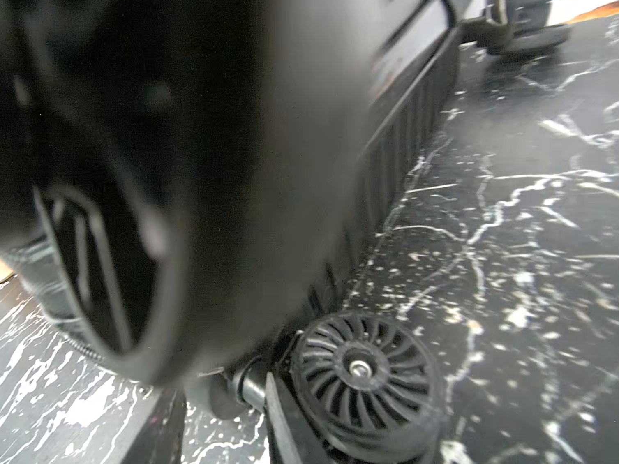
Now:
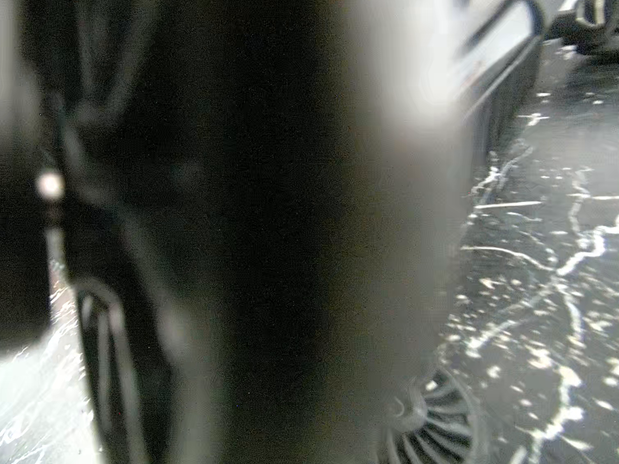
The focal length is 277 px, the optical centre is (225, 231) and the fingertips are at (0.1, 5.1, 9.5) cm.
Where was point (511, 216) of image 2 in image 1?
[434, 198]
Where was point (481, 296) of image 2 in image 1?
[409, 268]
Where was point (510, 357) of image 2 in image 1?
[431, 317]
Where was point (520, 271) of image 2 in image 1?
[439, 244]
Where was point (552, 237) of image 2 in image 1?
[464, 213]
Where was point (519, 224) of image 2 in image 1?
[440, 204]
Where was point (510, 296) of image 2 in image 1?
[432, 266]
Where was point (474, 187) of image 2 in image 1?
[405, 175]
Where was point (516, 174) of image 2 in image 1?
[438, 161]
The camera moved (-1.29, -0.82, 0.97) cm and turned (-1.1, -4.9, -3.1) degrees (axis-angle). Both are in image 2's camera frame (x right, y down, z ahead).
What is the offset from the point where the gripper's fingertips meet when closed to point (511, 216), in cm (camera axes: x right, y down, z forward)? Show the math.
Match in image 1: (434, 198)
Lens distortion: small
Without the rotation = (434, 198) rotated by (1.1, 4.9, 3.1) degrees = (476, 203)
Shift in x = 476 - 511 = -35 px
Pixels from centre = 476 - 225 = 251 px
Depth = (focal length * move right - pixels from centre * move ahead) / shift = (277 * (-1.29) - 251 * 0.97) / (-35) = (-357.33 - 243.47) / (-35) = -600.8 / (-35) = 17.2 cm
Right of the camera ~ 17.9 cm
Down from the camera ~ -0.8 cm
Offset = (right, down, depth) - fingertips = (17.9, -0.8, 17.2) - (0.1, 5.1, 9.5) = (17.8, -5.9, 7.7) cm
If I closed now, would that point be between the fingertips? no
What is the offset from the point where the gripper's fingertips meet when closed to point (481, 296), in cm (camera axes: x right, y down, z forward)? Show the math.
Match in image 1: (409, 268)
Lens distortion: small
Without the rotation = (409, 268) rotated by (1.1, 4.9, 3.1) degrees = (442, 276)
Shift in x = 442 - 481 = -39 px
Pixels from centre = 442 - 225 = 217 px
Depth = (focal length * move right - pixels from centre * move ahead) / shift = (277 * (-1.29) - 217 * 0.97) / (-39) = (-357.33 - 210.49) / (-39) = -567.82 / (-39) = 14.6 cm
Right of the camera ~ 13.6 cm
Down from the camera ~ 3.2 cm
Offset = (right, down, depth) - fingertips = (13.6, 3.2, 14.6) - (0.1, 5.1, 9.5) = (13.5, -1.9, 5.1) cm
If I closed now, would that point be between the fingertips? no
